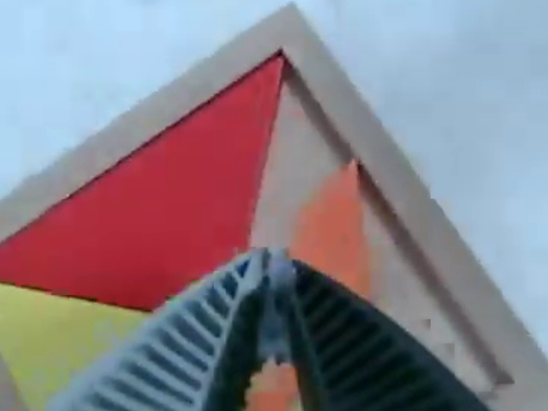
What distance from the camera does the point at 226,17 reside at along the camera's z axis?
0.184 metres

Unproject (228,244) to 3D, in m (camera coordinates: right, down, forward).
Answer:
(-0.011, 0.010, 0.171)

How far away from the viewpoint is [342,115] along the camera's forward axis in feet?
0.569

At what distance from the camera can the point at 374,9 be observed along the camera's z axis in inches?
7.10

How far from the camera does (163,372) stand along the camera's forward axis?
0.096 meters

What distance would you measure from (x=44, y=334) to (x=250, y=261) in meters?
0.077

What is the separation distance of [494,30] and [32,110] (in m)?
0.127

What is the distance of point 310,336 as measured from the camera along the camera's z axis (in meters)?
0.104

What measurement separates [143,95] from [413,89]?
0.238 feet

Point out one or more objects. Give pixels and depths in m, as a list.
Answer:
- square wooden tray [422,219]: 0.173 m
- yellow triangle [47,331]: 0.174 m
- red triangle [154,213]: 0.173 m

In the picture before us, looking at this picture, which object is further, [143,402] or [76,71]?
[76,71]

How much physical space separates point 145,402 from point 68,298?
0.088m

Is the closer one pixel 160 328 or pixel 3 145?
pixel 160 328

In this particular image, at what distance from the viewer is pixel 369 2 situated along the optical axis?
18.0cm

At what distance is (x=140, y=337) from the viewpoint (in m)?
0.101

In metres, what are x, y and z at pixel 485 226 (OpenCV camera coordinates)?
(0.055, 0.005, 0.174)

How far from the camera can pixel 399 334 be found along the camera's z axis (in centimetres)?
10.2
